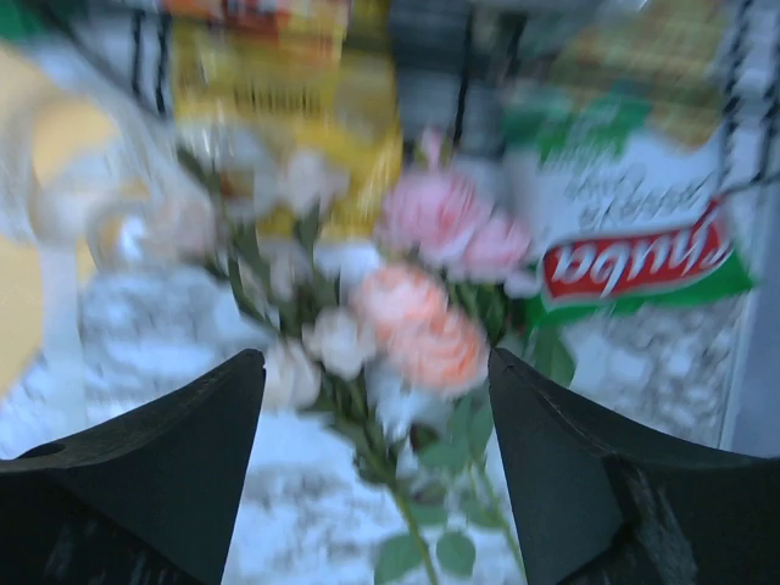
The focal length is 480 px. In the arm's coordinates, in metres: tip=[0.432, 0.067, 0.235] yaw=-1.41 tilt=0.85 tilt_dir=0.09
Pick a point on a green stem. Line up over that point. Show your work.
Green stem: pixel (402, 505)
Where the gripper would land: (363, 322)
Offset right in the picture ≈ 0.031 m
Offset up in the picture ≈ -0.149 m
Picture right, in the arm's axes = (cos(yaw), sin(yaw)) = (cos(-1.41), sin(-1.41)) = (0.160, -0.987)
Picture up, in the arm's axes = (-sin(yaw), cos(yaw)) = (0.987, 0.160)
Move = offset right × picture right + offset up × picture up = 0.031 × (0.160, -0.987) + (-0.149) × (0.987, 0.160) = (-0.142, -0.054) m
Goal = tip + move = (0.432, 0.067) + (-0.142, -0.054) = (0.290, 0.013) m
Distance to move = √((-0.142)² + (-0.054)²) = 0.152 m
Lined up before moving (within 0.02 m)? 0.152 ≥ 0.02, so no
